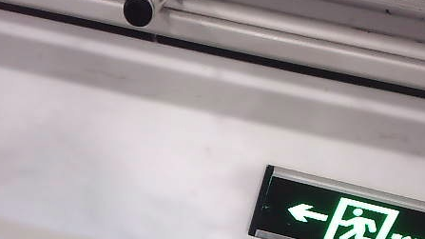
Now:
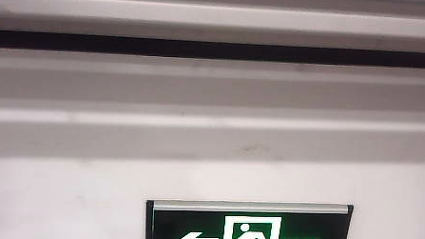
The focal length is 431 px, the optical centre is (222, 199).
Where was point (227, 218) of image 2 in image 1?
[342, 199]
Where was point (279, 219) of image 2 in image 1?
[396, 212]
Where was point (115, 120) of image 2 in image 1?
[257, 83]
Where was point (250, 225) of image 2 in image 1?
[364, 211]
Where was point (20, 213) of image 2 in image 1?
[152, 151]
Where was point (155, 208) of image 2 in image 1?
[274, 174]
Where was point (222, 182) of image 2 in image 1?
[347, 163]
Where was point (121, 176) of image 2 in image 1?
[249, 137]
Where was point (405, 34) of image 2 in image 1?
out of view
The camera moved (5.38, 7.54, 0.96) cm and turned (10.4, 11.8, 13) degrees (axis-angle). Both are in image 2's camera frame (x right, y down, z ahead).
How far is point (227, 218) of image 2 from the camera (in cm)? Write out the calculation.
In image 1: (342, 199)
Lens distortion: small
Corrected for the turn = (342, 199) rotated by (-10.4, -11.8, -13) degrees = (257, 260)
Disparity in y = 260 − 218 = 42 px
Pixels from centre = 260 − 199 = 61 px
Depth = (focal length × move down − pixels from centre × move ahead) / disparity = (431 × 7.54 − 61 × 0.96) / 42 = (3249.74 − 58.56) / 42 = 3191.18 / 42 = 76.0 cm
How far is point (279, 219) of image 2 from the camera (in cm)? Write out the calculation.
In image 1: (396, 212)
Lens distortion: small
Corrected for the turn = (396, 212) rotated by (-10.4, -11.8, -13) degrees = (309, 260)
Disparity in y = 260 − 219 = 41 px
Pixels from centre = 260 − 199 = 61 px
Depth = (focal length × move down − pixels from centre × move ahead) / disparity = (431 × 7.54 − 61 × 0.96) / 41 = (3249.74 − 58.56) / 41 = 3191.18 / 41 = 77.8 cm
